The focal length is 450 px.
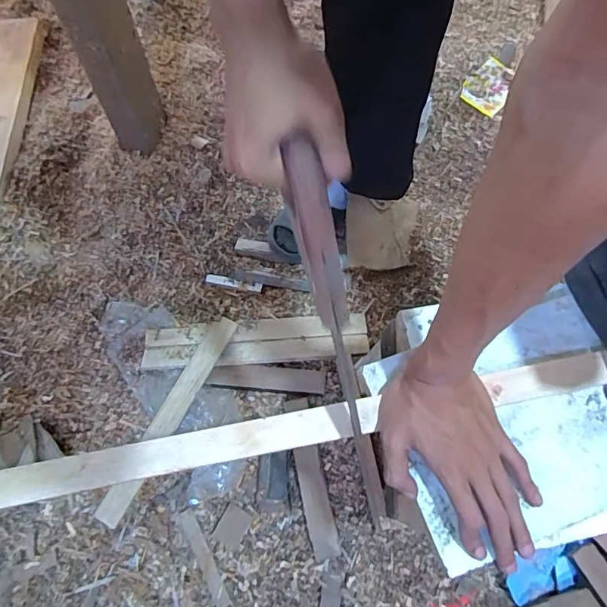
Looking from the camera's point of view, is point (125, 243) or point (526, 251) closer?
point (526, 251)

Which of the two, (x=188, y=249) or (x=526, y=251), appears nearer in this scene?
(x=526, y=251)

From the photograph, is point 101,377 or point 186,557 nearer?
point 186,557

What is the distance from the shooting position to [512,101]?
20.1 centimetres

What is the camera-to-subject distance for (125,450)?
1.197 ft

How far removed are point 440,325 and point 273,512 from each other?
1.629 ft

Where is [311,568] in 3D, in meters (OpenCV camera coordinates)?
(0.011, 0.380, 0.650)

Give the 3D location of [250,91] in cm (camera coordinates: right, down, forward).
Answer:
(-3.0, -12.0, 25.3)

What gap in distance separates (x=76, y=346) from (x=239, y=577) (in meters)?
0.450

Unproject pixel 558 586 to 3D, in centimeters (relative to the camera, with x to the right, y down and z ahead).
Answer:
(37.0, 41.0, 65.6)

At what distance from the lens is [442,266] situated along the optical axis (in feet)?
2.760

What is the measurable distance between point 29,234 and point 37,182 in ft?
0.341

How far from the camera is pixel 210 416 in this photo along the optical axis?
723mm

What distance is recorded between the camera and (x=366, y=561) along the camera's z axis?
651mm

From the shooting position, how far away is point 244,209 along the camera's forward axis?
0.886m

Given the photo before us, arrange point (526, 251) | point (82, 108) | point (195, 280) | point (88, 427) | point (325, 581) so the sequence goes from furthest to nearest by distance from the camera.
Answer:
point (82, 108) > point (195, 280) > point (88, 427) > point (325, 581) > point (526, 251)

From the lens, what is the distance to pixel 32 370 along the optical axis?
743mm

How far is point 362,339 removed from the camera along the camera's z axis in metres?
0.768

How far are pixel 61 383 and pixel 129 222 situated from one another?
1.022ft

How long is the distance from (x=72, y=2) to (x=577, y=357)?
2.455 feet

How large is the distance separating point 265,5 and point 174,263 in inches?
24.70

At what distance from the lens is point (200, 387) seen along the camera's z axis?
724 millimetres

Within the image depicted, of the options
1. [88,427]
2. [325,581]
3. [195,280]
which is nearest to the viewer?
[325,581]
